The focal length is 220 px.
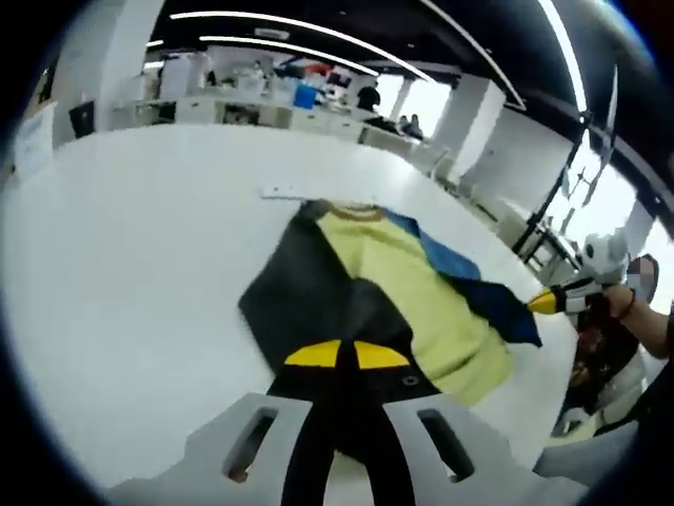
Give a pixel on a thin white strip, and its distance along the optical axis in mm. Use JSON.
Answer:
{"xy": [284, 193], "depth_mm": 389}

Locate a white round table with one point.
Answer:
[126, 264]

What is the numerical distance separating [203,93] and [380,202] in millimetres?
2355

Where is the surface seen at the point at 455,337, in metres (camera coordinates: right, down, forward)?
(0.139, 0.112, 0.243)

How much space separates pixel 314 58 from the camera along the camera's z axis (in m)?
4.484

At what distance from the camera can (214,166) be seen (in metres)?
0.400

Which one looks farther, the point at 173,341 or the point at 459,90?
the point at 459,90

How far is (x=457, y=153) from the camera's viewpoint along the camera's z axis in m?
3.537

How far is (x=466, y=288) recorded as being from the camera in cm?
30.9

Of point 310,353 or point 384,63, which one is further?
point 384,63

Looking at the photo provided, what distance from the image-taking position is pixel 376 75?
17.262 feet

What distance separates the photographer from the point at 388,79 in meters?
5.055

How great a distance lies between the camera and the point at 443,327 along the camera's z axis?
25.3cm

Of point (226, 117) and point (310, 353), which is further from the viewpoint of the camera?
point (226, 117)

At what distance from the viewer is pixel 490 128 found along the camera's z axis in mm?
3340

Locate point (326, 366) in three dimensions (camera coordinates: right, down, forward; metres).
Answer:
(-0.008, 0.048, 0.083)

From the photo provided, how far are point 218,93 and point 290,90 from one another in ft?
2.555

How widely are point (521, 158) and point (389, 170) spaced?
14.730 ft

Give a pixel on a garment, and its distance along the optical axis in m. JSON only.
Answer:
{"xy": [390, 274], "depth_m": 0.301}

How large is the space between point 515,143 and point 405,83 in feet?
11.242
